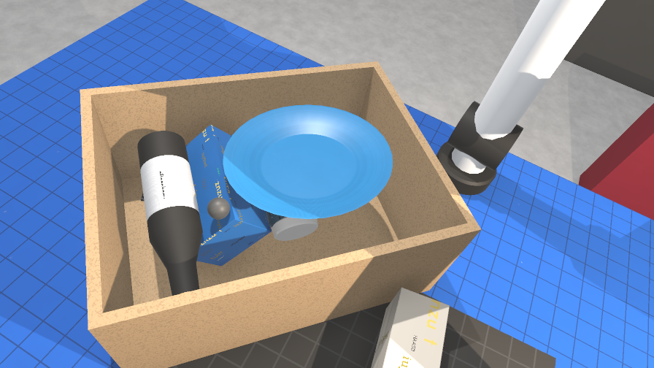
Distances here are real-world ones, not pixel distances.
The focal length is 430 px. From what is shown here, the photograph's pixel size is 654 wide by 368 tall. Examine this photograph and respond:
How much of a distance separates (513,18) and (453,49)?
56.6cm

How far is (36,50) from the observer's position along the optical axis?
1.672 m

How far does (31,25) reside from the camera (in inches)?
69.05

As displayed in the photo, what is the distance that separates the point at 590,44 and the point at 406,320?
7.186ft

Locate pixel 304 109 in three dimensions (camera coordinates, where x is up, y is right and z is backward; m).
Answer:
(0.106, -0.032, -0.609)

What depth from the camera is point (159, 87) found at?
1.767ft

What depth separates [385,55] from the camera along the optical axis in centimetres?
201.2

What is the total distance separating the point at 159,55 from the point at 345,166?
50.0 centimetres

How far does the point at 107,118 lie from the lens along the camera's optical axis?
0.549 m

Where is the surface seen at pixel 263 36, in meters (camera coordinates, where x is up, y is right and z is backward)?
(0.672, -0.287, -1.953)

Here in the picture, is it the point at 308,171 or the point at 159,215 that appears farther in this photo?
the point at 308,171

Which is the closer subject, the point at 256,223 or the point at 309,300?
the point at 309,300

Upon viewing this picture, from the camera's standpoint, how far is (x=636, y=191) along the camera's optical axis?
1462 mm

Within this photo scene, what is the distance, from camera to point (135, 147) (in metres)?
0.603

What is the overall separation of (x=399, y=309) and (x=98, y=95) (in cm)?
44.4

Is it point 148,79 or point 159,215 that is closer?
point 159,215

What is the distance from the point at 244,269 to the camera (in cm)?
59.0
